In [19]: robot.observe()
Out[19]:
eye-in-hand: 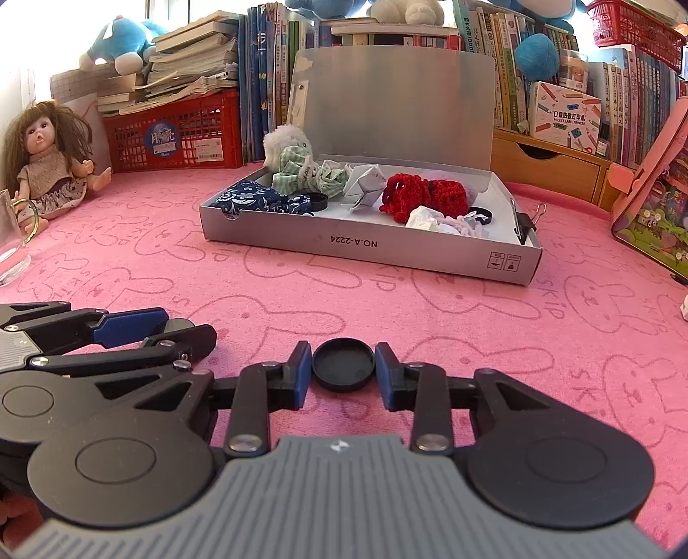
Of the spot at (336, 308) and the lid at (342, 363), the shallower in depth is the lid at (342, 363).
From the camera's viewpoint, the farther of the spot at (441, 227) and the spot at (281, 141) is the spot at (281, 141).
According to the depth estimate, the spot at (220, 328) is 0.192 m from the camera.
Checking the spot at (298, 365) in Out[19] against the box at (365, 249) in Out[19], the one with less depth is the spot at (298, 365) in Out[19].
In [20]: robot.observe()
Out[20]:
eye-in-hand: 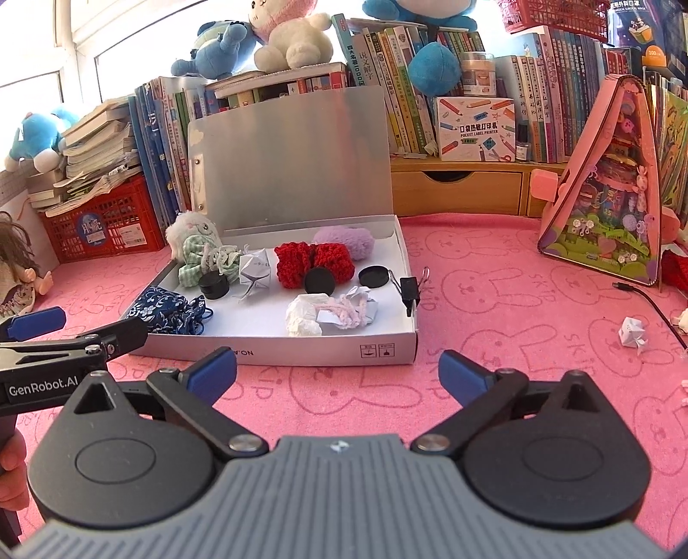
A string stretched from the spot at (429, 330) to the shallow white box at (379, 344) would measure 0.068 m.
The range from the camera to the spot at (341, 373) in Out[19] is 0.144 m.
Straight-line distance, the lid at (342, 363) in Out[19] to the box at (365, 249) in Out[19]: 0.120 m.
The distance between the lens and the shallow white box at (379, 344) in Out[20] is 0.234 m.
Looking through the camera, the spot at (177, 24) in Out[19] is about 0.600 m away.
